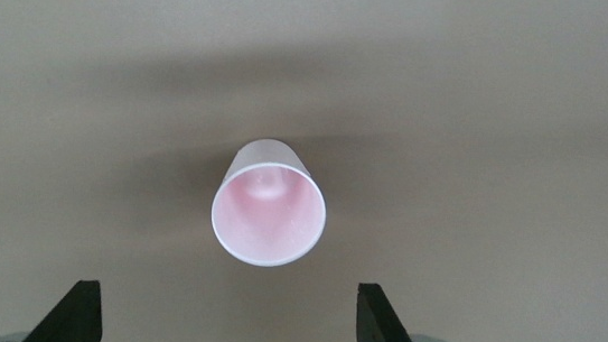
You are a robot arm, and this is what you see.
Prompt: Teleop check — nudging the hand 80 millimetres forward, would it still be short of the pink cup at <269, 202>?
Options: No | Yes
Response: Yes

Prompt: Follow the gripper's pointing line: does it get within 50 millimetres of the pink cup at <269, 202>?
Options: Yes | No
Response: Yes

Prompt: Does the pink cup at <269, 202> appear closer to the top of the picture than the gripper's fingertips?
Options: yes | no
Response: yes

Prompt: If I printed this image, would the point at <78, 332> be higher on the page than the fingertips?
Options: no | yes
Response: no

